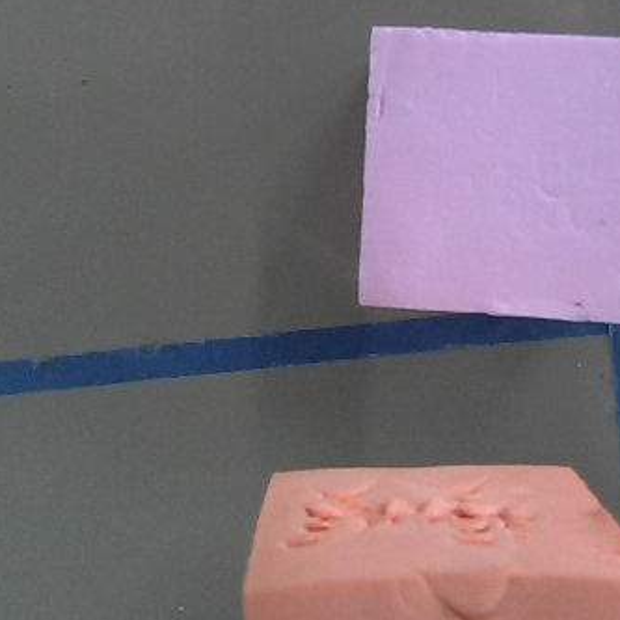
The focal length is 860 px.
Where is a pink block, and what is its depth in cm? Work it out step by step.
Location: (514, 161)
Edge pixels: (504, 313), (519, 34)
Size in pixels = sqrt((519 - 504)**2 + (313 - 34)**2) = 279 px
Real size ~ 5.8 cm
Depth = focal length * real size / size in pixels = 860 * 5.8 / 279 = 17.9 cm
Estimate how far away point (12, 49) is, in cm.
24.0
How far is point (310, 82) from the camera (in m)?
0.238
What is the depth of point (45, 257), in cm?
24.1
